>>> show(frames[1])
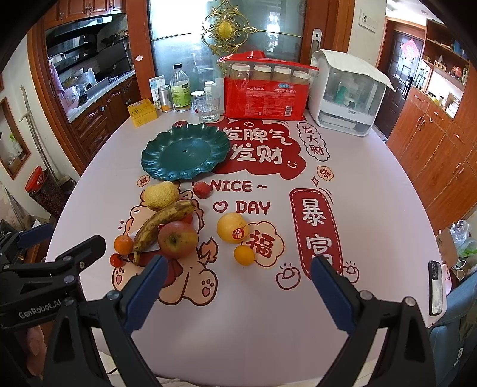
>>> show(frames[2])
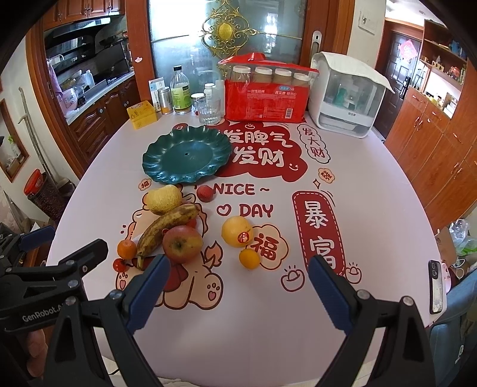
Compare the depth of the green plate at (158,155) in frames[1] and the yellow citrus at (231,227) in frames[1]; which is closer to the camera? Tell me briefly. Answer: Looks like the yellow citrus.
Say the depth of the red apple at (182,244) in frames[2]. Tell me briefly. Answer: 11 inches from the camera.
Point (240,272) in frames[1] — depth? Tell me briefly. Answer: Around 12 inches.
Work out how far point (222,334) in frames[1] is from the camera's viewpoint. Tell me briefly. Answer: Maybe 9 inches.
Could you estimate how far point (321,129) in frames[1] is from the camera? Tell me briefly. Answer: Maybe 23 inches.
